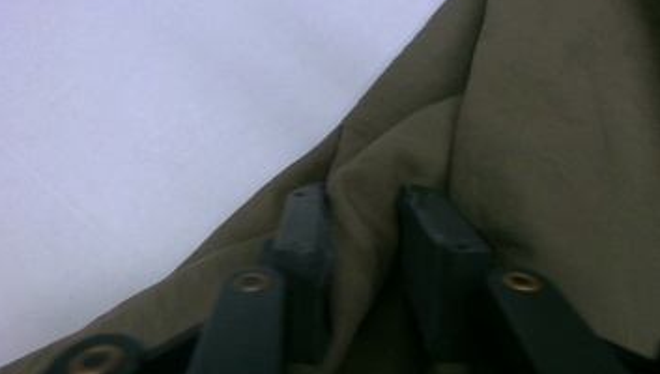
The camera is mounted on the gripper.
Q: Is the surface at (38, 309) nearer the camera than the surface at (649, 94), or is it the reverse? Format: JSON
A: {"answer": "surface at (38, 309)"}
Q: Which one is more distant from the lens: the surface at (640, 8) or the surface at (238, 178)? Format: JSON
A: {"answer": "surface at (640, 8)"}
Q: Give me the direct distance from the surface at (487, 75) to the surface at (38, 309). Use cm. Format: JSON
A: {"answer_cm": 15.9}
Q: At what distance from the camera does the surface at (143, 73) appear in cm? Format: JSON
A: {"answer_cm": 13.6}
Q: What depth does the camera see the surface at (298, 103) at in cm? Format: JSON
A: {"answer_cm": 13.5}
Q: Report the depth value at the surface at (487, 75). Use cm. Format: JSON
A: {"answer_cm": 14.0}
